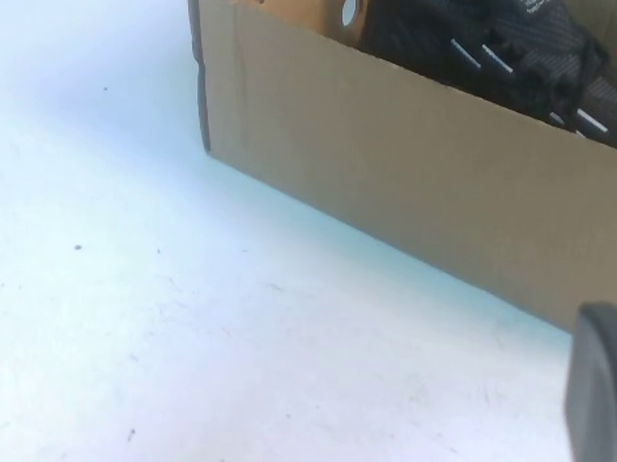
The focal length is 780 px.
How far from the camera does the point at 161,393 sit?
1.276 feet

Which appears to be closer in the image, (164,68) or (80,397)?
(80,397)

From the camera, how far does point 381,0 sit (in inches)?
21.13

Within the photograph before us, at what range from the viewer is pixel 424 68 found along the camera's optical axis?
52.3cm

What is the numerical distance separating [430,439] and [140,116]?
305 millimetres

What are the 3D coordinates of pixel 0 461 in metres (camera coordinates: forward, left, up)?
(0.363, 0.138, -0.104)

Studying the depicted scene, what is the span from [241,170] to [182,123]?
0.076 metres

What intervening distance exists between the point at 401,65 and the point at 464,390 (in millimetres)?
241

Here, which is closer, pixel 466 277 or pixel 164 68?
pixel 466 277

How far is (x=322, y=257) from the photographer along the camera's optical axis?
45.7cm

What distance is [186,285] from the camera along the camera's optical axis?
440 mm

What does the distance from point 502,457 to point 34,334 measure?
0.241 metres

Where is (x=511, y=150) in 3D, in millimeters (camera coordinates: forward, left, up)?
(366, -95, 38)

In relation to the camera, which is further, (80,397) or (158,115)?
(158,115)

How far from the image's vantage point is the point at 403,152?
406mm

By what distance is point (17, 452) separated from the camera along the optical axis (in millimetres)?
366

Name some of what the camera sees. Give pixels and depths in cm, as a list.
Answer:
- shoe box [443,170]: 39.8 cm

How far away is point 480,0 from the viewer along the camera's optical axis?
0.508 m
